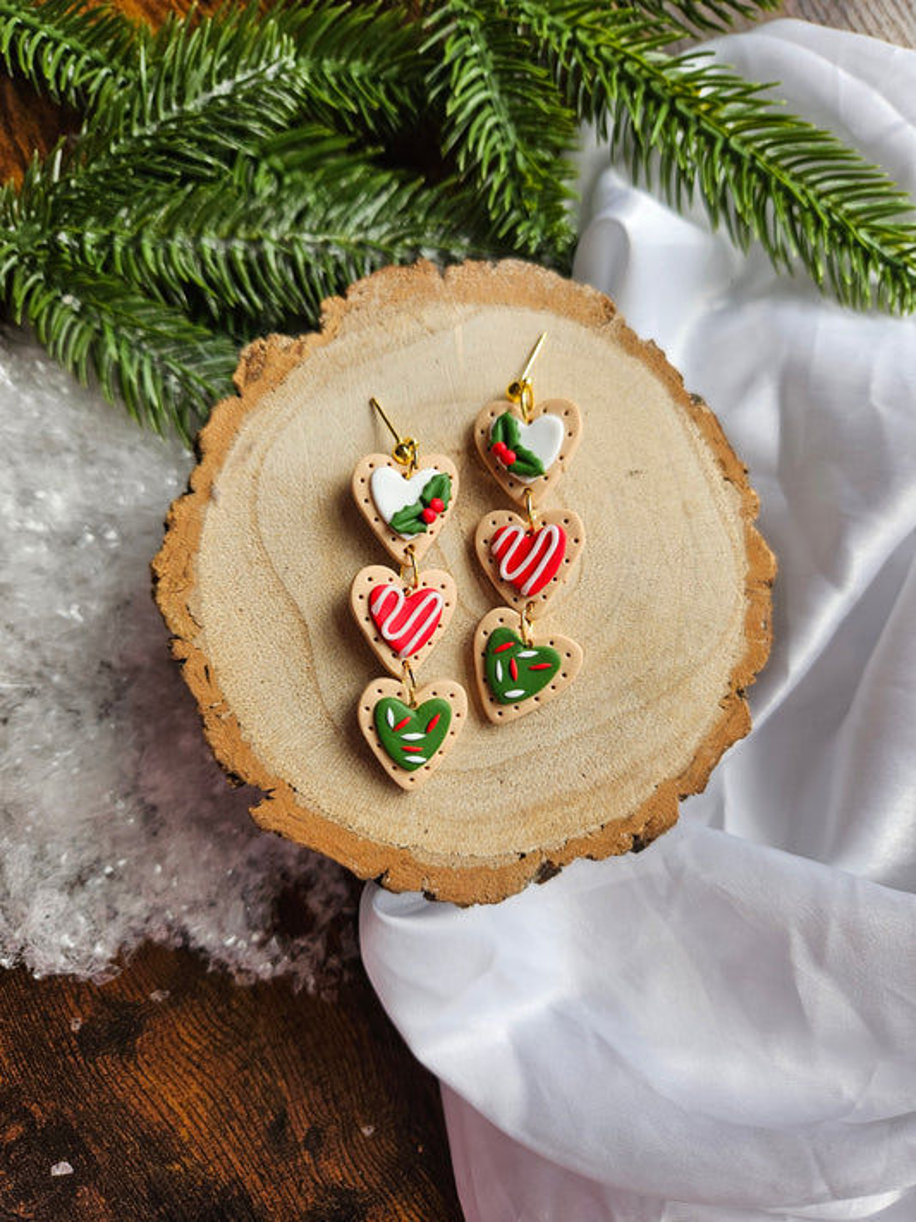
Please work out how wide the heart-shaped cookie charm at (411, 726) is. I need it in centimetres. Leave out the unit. 1.8
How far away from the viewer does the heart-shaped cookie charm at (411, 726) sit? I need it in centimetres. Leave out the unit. 26.2
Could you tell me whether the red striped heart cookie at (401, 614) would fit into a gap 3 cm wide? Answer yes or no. Yes
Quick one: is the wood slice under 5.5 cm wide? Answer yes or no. No
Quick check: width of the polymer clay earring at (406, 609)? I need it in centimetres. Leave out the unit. 1.6
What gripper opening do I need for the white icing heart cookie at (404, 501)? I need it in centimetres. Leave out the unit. 1.7
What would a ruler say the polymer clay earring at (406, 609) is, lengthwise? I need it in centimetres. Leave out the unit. 6.3
